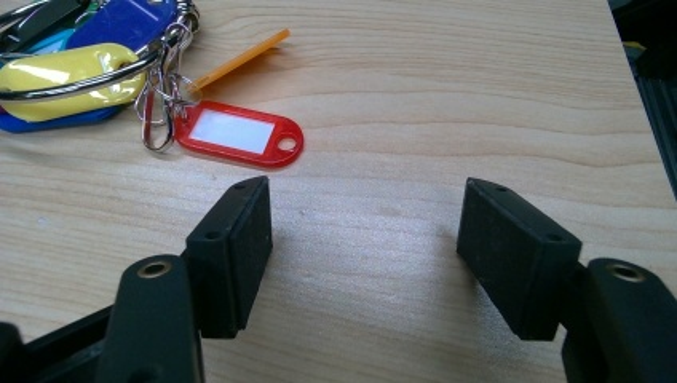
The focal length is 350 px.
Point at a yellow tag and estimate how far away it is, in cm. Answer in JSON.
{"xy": [45, 71], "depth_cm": 11.7}
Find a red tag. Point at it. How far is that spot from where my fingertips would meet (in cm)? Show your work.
Where the fingertips would meet: at (365, 211), depth ≈ 11.2 cm
Red tag: at (240, 134), depth ≈ 12.6 cm
Forward = object depth − fingertip depth = 12.6 − 11.2 = 1.4 cm
Right of the fingertips ≈ -4.4 cm
Down from the fingertips ≈ -2.7 cm
Total distance = √(forward² + right² + down²) = √(1.4² + (-4.4)² + (-2.7)²) = 5.3 cm
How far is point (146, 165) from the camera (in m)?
0.12
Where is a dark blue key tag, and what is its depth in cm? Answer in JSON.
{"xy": [130, 21], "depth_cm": 13.3}
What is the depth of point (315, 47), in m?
0.15
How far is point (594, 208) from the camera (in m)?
0.12
